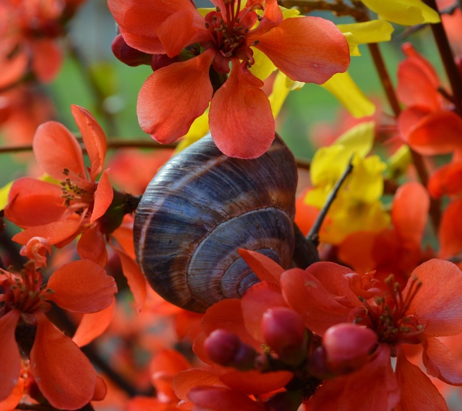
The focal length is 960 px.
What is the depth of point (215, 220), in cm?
16.9
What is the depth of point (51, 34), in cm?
30.7
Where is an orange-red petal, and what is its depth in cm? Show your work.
Position in the image: (241, 115)
Endpoints: (236, 59), (244, 157)
Span in the image = √((244 - 236)² + (157 - 59)²) = 98 px
True span ≈ 1.7 cm
Depth = focal length · true span / span in the image = 960 · 1.7 / 98 = 16.7 cm
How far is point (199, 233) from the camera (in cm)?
16.8
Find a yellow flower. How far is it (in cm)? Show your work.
Position in the image: (355, 187)
Endpoints: (340, 242), (352, 127)
Span in the image = √((352 - 340)² + (242 - 127)²) = 116 px
True span ≈ 2.7 cm
Depth = focal length · true span / span in the image = 960 · 2.7 / 116 = 22.3 cm
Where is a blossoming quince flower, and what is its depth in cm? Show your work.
Position in the image: (71, 190)
Endpoints: (46, 239), (87, 110)
Span in the image = √((87 - 46)² + (239 - 110)²) = 135 px
True span ≈ 2.6 cm
Depth = focal length · true span / span in the image = 960 · 2.6 / 135 = 18.5 cm
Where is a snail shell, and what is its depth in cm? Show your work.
Position in the image: (214, 222)
Endpoints: (149, 282), (289, 151)
Span in the image = √((289 - 149)² + (282 - 151)²) = 192 px
True span ≈ 3.4 cm
Depth = focal length · true span / span in the image = 960 · 3.4 / 192 = 17.0 cm
